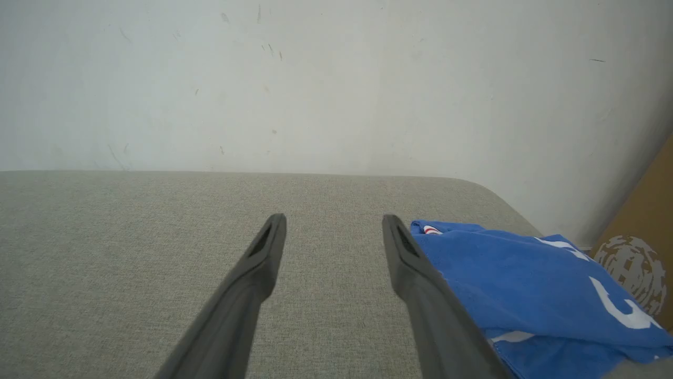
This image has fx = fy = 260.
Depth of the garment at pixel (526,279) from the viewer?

About 9.2 inches

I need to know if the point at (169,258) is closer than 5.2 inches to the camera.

No

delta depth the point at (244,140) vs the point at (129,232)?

About 11.4 inches

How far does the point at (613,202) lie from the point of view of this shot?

About 26.7 inches

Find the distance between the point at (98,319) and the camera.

About 8.1 inches

